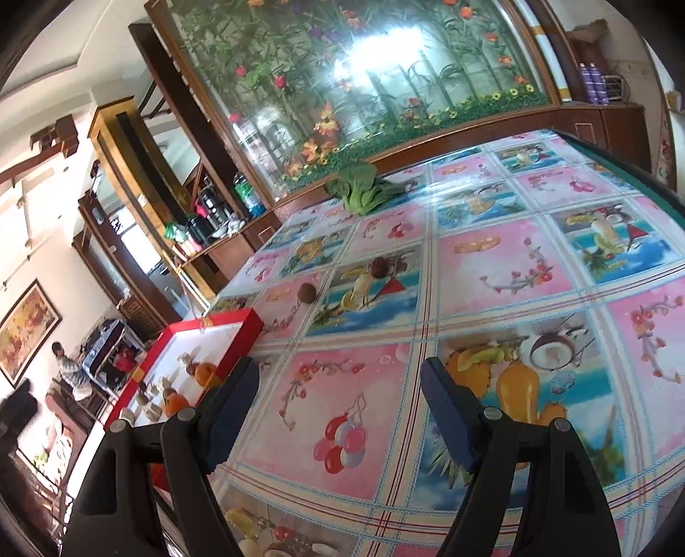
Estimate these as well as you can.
distance camera the spot at column 126, row 273
Give it in feet. Format: JSON
Answer:
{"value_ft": 8.9}
what depth is the spot at column 552, row 204 at
Give it in feet. Format: JSON
Answer:
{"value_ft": 0.8}
How far into the scene is the spot at column 238, row 262, counting from the camera? Give it in feet. Format: JSON
Answer:
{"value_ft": 5.5}
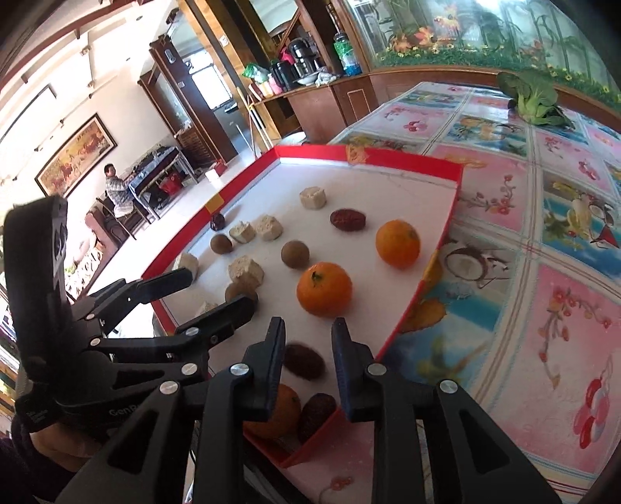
distance camera the spot at column 363, row 186
Give it in feet. Format: JSON
Answer:
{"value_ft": 0.8}
what depth is the spot at column 321, row 110 at
Give it in feet. Format: JSON
Answer:
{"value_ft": 4.3}
How far into the scene is the spot at column 303, row 128, counting from the camera? Give it in feet. Format: JSON
Answer:
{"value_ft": 5.1}
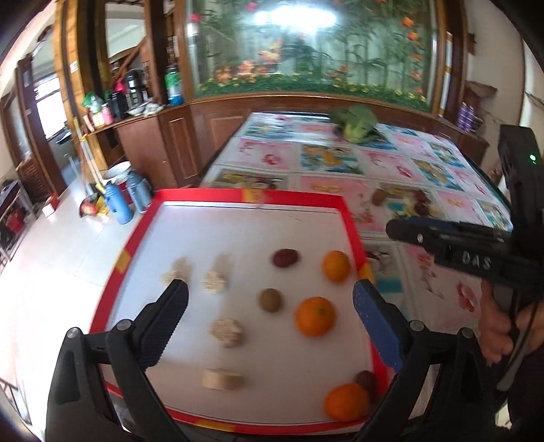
distance camera the spot at column 321, row 180
Give it in feet. Format: JSON
Answer:
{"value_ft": 1.1}
what depth is the spot at column 253, row 123 at
Give it in feet. Format: JSON
Answer:
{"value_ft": 1.8}
How far into the scene is the spot at column 357, row 101, counting from the camera? Give it in feet. Format: JSON
Answer:
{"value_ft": 3.5}
